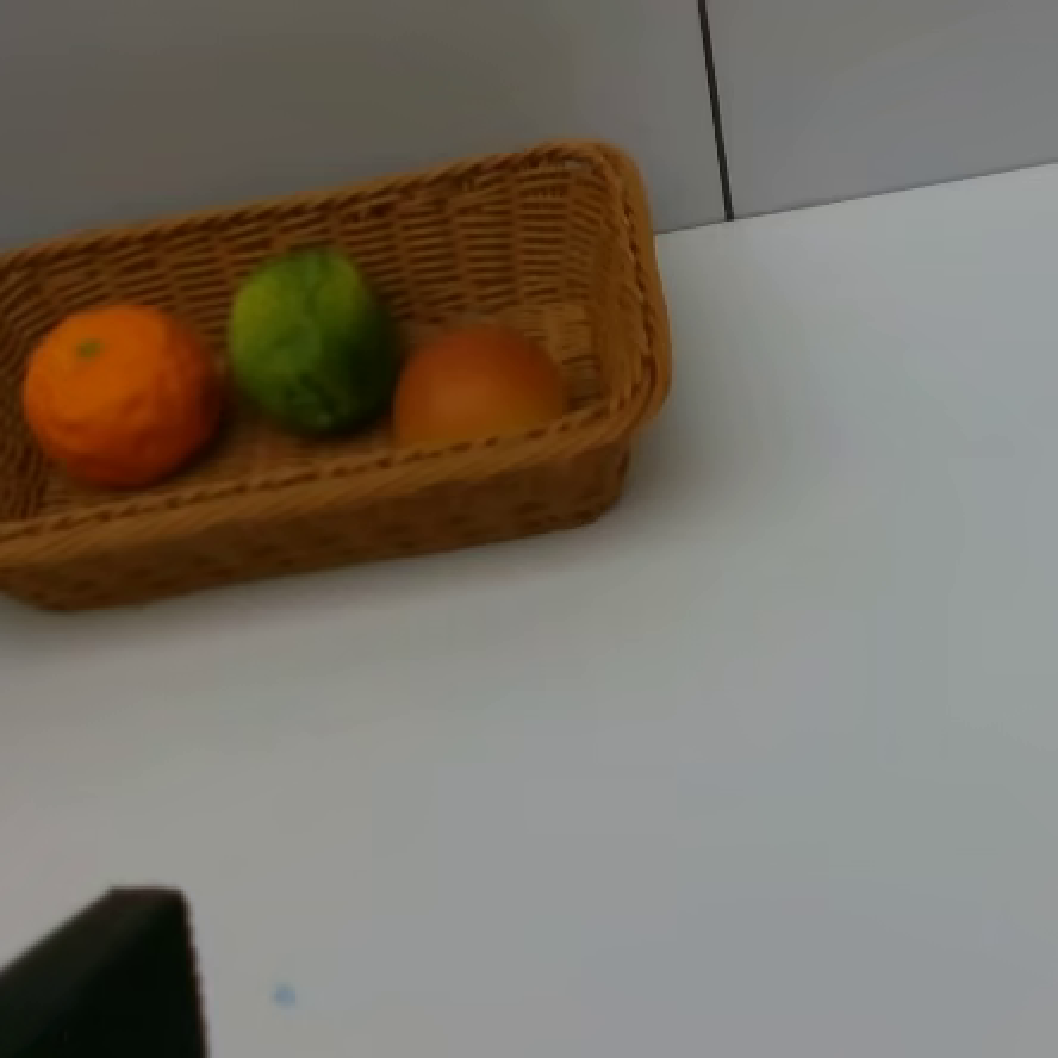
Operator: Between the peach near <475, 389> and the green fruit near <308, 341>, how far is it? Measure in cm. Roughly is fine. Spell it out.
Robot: seven centimetres
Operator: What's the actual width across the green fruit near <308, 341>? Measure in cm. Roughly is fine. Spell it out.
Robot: seven centimetres
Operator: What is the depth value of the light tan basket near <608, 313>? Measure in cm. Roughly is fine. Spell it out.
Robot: fifty-nine centimetres
